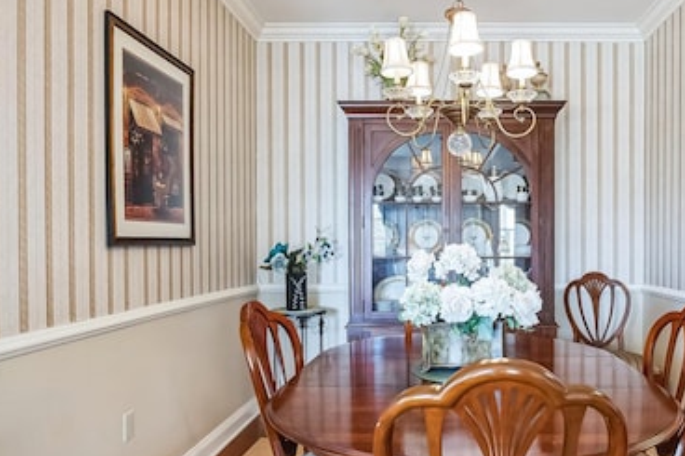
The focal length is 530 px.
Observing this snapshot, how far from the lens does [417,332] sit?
266cm

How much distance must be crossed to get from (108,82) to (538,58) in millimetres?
2686

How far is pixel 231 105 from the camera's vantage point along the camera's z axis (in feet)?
11.1

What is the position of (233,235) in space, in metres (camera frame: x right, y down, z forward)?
(-0.63, 0.05, 3.38)

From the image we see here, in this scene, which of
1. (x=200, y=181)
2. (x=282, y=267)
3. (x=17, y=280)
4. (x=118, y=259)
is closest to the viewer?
(x=17, y=280)

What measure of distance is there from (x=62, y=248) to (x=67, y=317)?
228 mm

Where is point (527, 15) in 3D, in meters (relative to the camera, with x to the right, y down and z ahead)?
(1.21, -1.37, 3.29)

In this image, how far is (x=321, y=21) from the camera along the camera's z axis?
3.62 m

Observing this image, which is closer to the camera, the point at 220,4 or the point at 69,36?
the point at 69,36

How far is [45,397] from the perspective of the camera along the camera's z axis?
1793 mm

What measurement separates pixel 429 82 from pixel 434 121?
1.12 metres

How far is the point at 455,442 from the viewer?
1.10 metres

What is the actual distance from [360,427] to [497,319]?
56 cm

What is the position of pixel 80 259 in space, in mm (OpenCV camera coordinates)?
(-870, 114, 1989)

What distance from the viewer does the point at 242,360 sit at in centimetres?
347

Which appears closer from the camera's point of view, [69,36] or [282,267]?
[69,36]

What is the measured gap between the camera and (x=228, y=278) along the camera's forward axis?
3296 mm

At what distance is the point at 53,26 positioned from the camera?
1896 millimetres

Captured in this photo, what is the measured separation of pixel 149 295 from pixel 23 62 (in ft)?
3.32

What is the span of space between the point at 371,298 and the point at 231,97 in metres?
1.48

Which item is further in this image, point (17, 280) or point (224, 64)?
point (224, 64)

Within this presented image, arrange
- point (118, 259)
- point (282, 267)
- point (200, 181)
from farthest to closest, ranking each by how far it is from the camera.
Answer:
point (282, 267), point (200, 181), point (118, 259)

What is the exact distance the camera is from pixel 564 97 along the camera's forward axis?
3458mm
